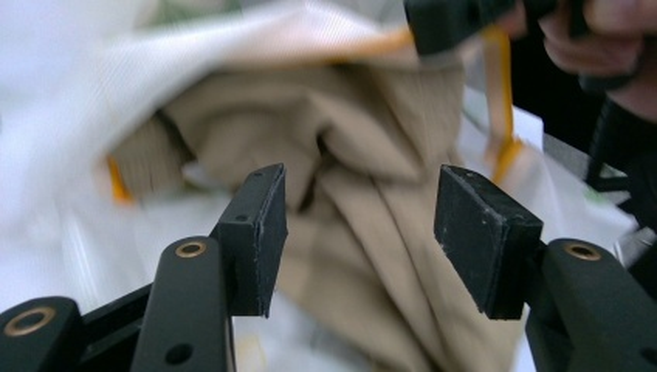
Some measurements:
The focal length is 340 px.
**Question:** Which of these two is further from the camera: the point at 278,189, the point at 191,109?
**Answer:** the point at 191,109

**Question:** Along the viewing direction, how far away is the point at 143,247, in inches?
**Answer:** approximately 8 inches

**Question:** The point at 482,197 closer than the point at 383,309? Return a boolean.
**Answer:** true

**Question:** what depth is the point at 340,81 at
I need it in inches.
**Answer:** approximately 7 inches

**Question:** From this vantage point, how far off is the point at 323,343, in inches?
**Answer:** approximately 7 inches

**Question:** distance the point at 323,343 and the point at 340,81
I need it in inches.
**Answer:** approximately 6 inches

